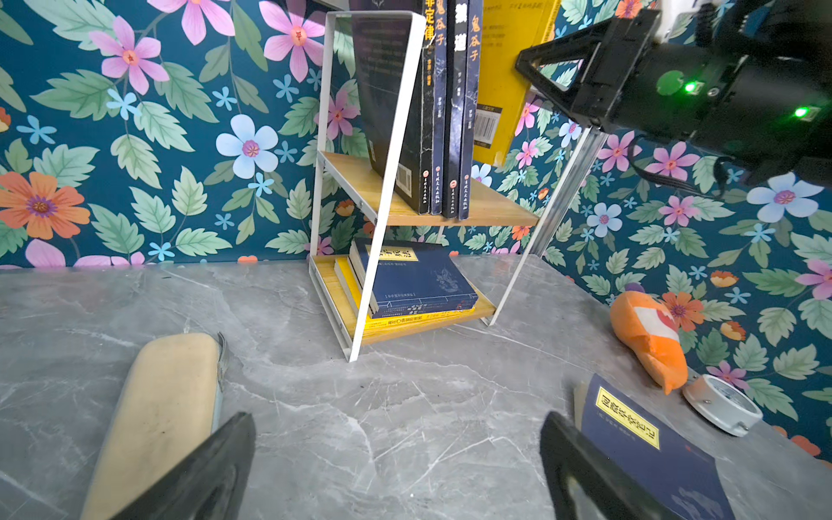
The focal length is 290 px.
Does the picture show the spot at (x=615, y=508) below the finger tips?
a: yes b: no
a
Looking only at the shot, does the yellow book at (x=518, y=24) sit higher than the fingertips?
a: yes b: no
a
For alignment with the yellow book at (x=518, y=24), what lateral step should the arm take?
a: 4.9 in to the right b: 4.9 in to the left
a
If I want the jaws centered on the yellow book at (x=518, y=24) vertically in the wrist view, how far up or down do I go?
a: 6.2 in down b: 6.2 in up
b
